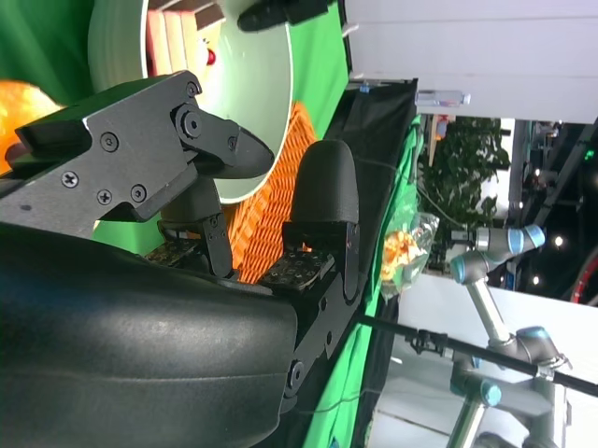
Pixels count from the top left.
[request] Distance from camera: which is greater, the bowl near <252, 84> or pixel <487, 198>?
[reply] pixel <487, 198>
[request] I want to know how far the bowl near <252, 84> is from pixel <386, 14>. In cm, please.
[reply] 218.5 centimetres
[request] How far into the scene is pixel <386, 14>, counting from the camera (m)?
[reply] 2.153 metres
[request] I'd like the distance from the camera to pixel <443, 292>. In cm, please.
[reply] 172.0 centimetres
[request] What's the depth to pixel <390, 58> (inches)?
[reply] 94.1 inches
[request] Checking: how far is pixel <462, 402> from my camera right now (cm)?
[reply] 137.5 centimetres
